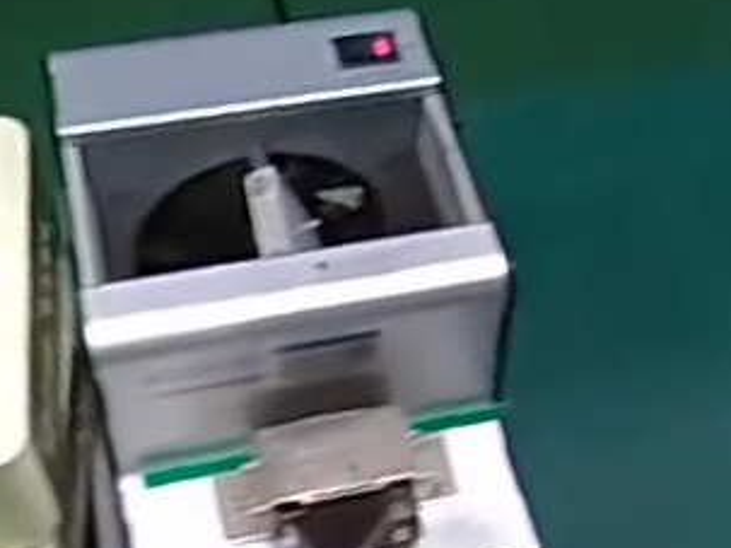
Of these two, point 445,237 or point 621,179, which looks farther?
point 621,179

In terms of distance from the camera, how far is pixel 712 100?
0.62 metres

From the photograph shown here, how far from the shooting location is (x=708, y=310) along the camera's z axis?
2.052 ft

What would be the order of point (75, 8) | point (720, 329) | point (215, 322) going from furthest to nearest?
point (75, 8) > point (720, 329) > point (215, 322)

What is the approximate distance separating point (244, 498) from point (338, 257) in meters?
0.08

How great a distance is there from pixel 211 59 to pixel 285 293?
0.10 metres

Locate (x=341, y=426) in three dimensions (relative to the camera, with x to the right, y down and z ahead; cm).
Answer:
(-0.7, 4.7, 43.8)

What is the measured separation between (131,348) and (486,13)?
0.35 m

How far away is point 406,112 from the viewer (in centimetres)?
47.8

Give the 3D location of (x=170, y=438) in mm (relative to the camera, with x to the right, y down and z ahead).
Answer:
(-61, 52, 452)

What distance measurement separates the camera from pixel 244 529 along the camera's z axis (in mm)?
436

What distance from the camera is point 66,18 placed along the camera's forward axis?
75.4 cm

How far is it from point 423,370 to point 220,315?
0.08 metres

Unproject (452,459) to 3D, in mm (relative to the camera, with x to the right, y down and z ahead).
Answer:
(28, 59, 450)

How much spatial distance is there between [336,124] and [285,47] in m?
0.03

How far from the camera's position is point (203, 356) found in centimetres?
41.6

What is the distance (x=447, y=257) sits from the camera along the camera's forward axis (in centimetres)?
41.8

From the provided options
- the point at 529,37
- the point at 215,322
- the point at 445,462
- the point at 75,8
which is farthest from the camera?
the point at 75,8

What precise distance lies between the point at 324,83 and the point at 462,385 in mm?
107

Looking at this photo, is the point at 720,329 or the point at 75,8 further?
the point at 75,8

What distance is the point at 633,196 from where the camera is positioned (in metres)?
0.65

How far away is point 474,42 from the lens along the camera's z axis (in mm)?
698

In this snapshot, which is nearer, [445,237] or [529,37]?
[445,237]
